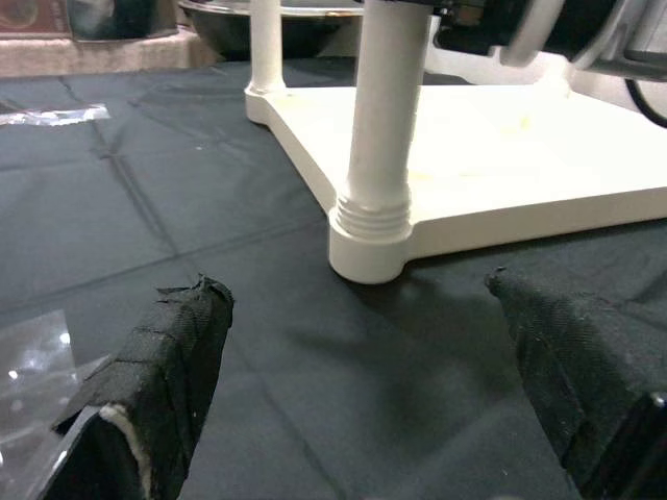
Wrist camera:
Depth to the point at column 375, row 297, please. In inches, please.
11.2
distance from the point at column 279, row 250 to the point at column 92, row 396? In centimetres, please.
26.5
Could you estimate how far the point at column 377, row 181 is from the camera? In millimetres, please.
257
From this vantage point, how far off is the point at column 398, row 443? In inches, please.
8.0
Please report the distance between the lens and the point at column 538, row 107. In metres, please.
0.563
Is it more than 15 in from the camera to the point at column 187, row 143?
yes
